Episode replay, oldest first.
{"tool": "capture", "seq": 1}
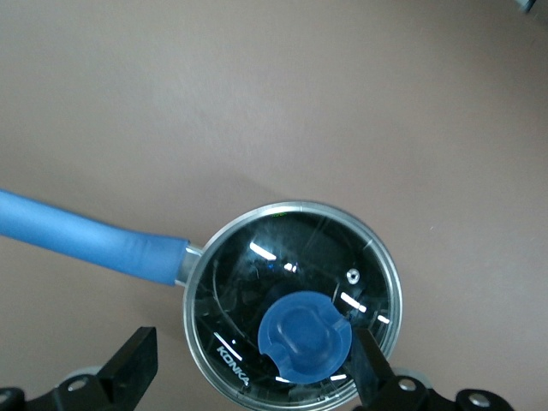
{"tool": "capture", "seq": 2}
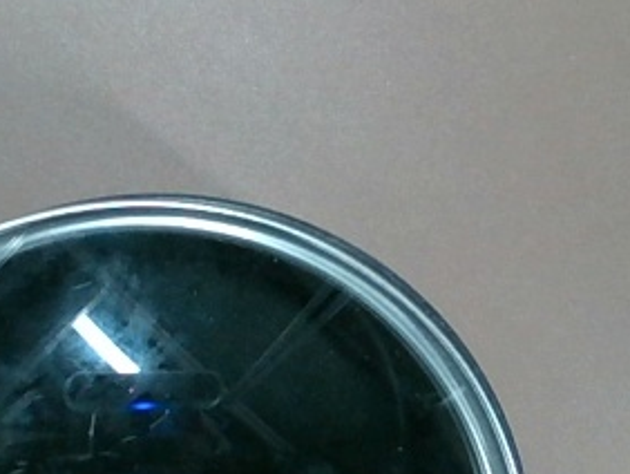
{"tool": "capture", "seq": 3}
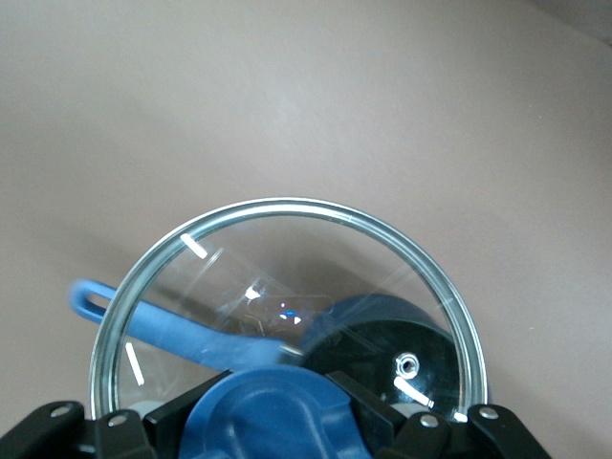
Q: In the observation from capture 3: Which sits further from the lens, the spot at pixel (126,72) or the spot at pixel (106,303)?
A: the spot at pixel (126,72)
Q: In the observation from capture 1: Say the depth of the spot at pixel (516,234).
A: around 362 mm
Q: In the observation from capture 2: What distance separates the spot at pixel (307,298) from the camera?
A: around 194 mm
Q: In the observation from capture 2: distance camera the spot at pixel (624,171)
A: around 288 mm
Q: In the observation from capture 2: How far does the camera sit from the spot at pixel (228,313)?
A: around 195 mm
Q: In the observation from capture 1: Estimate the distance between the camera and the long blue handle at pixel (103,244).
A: around 239 mm
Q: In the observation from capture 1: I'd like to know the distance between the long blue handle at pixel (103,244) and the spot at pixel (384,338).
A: around 235 mm
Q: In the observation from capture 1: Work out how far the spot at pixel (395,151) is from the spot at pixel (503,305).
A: around 214 mm
